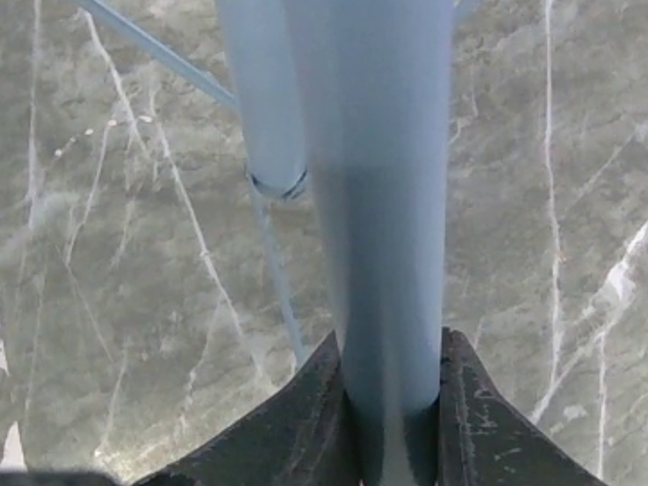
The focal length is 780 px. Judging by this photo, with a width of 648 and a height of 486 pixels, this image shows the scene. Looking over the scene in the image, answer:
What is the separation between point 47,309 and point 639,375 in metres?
0.23

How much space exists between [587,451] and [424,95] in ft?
0.85

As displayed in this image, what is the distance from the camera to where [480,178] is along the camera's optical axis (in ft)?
1.01

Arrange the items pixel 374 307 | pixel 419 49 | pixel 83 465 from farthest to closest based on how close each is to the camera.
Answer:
pixel 83 465
pixel 374 307
pixel 419 49

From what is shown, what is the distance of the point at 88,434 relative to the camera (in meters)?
0.29

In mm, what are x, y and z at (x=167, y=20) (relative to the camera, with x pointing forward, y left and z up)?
(312, 59, 86)

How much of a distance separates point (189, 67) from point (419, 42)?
25.3cm

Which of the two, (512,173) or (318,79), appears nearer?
(318,79)

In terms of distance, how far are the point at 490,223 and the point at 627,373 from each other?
82mm

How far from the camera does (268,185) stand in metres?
0.29

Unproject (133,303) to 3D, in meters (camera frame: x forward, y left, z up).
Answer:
(0.294, 0.067, -0.022)

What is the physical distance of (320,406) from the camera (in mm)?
101

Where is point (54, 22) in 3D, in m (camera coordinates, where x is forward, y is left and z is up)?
(0.310, 0.100, 0.083)

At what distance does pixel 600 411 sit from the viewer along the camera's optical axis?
0.29 m

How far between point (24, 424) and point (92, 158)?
0.320ft

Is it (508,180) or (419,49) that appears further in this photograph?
(508,180)

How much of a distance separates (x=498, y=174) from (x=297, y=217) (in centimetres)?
8.2

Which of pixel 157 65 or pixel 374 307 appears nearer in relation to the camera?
pixel 374 307

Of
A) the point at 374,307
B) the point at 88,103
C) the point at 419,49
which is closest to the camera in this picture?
the point at 419,49

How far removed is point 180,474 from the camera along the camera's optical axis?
8.2cm

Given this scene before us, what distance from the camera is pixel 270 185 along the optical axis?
29.3 cm

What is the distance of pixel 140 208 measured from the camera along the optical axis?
0.30m

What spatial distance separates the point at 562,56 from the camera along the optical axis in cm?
31.7
